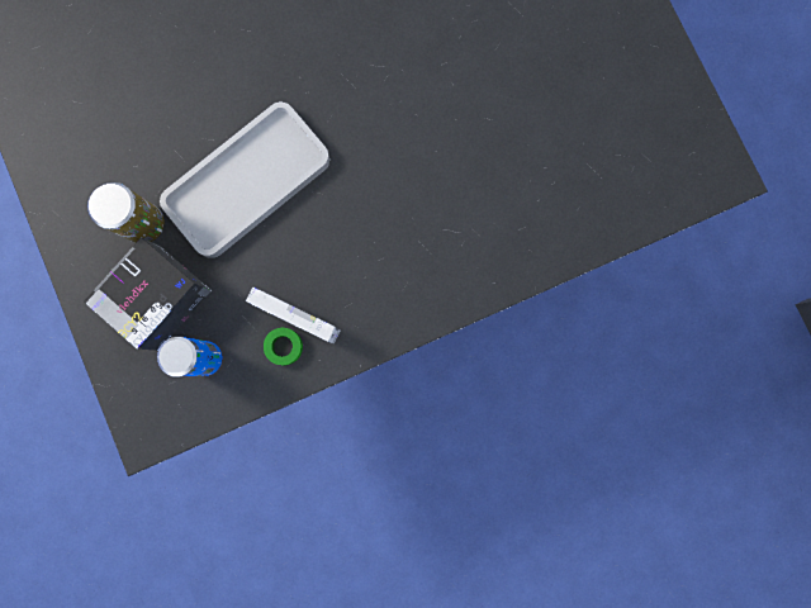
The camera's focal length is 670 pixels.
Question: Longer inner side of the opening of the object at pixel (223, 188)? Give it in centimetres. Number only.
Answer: 23.7

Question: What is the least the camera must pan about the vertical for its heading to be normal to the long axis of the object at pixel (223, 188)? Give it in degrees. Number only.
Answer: 40

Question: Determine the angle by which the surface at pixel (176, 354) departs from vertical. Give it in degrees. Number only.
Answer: 90

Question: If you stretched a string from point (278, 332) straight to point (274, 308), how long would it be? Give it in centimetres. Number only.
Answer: 6.2

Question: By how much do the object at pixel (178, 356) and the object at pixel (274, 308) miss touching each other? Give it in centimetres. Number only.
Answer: 8.5

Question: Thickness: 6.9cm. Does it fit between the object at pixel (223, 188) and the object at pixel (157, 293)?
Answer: no

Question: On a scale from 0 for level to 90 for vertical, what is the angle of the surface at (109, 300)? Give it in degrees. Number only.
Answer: 0

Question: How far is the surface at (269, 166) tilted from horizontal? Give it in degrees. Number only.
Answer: 0

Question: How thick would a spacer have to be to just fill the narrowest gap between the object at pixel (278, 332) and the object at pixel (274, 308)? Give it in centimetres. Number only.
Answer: 0.9

